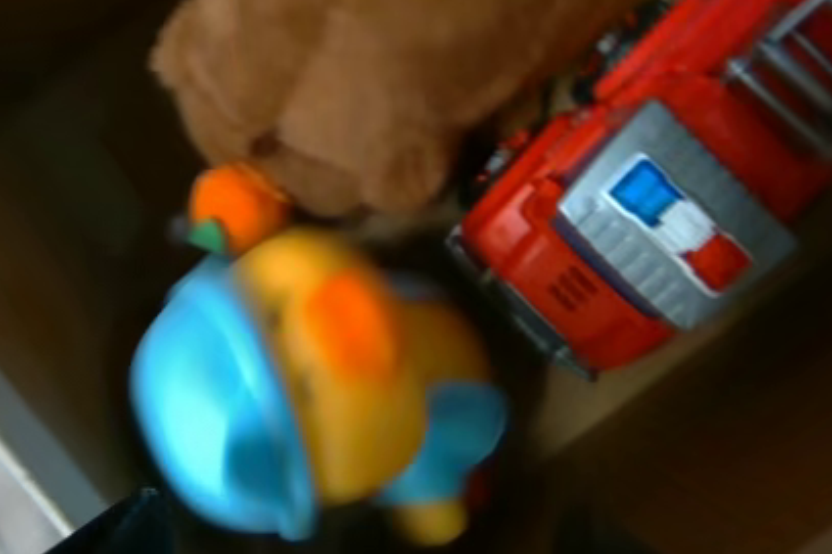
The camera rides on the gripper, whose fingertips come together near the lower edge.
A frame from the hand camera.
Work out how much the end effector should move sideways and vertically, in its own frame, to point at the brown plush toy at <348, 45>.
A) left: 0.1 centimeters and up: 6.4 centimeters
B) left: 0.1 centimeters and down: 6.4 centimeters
A) left: 0.1 centimeters and up: 6.4 centimeters
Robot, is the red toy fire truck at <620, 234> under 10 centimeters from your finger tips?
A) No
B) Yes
B) Yes
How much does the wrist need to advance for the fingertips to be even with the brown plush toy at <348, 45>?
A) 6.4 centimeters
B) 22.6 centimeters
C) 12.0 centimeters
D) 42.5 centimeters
A) 6.4 centimeters
